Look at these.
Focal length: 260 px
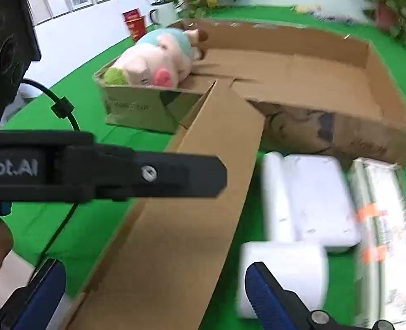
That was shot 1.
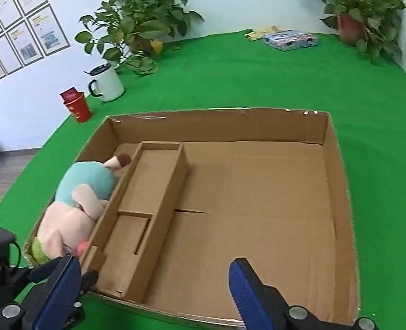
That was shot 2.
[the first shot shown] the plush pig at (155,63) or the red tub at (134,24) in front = plush pig
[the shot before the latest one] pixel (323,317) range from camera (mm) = 72
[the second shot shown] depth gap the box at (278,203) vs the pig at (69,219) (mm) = 73
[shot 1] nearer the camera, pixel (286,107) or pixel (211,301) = pixel (211,301)
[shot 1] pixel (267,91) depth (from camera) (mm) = 394
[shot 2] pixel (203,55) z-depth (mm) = 923
